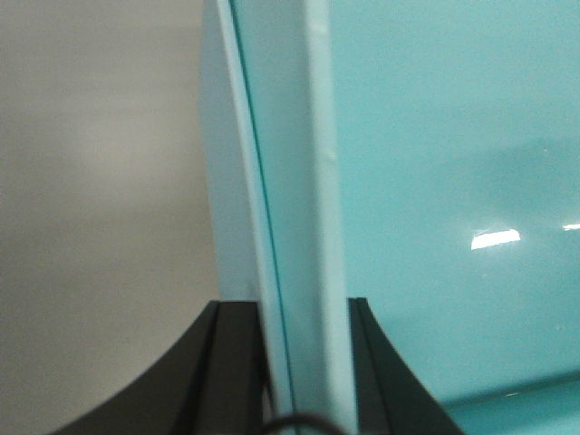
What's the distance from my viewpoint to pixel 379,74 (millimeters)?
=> 192
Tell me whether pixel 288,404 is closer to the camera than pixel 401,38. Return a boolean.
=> True
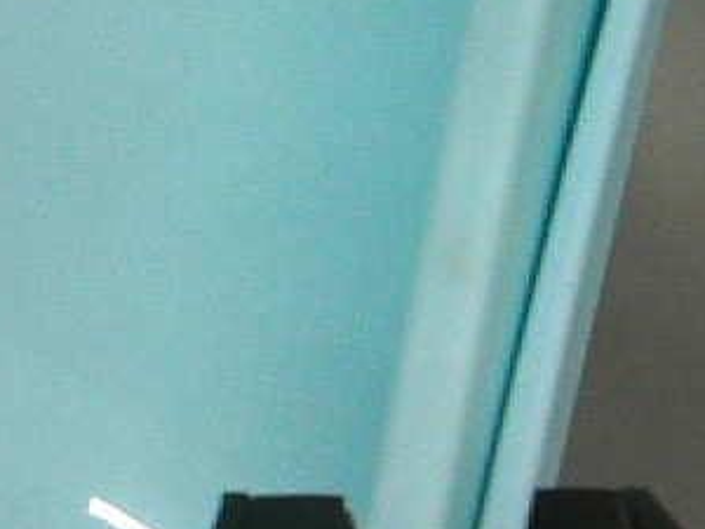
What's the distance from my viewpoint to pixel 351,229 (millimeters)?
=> 208
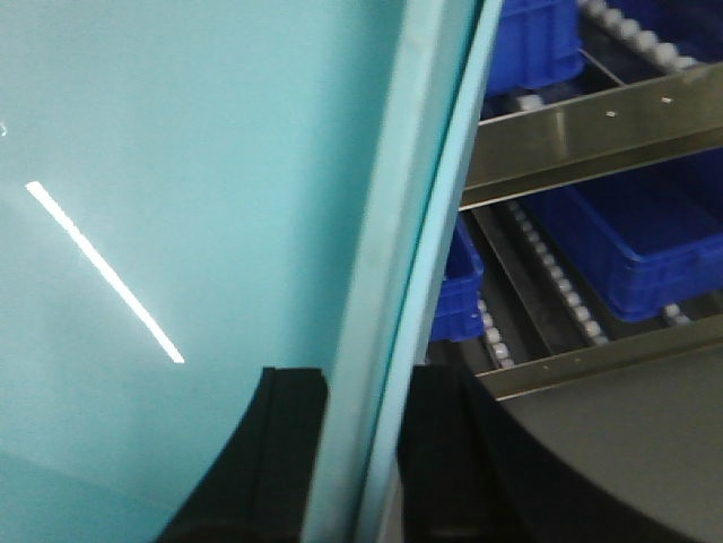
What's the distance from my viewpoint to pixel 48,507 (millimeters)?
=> 206
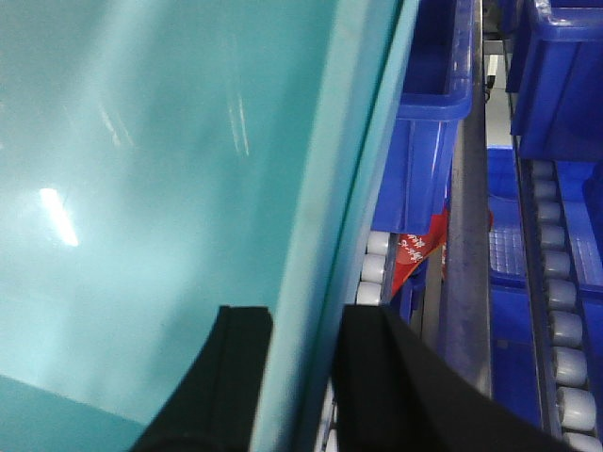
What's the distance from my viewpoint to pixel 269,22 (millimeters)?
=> 247
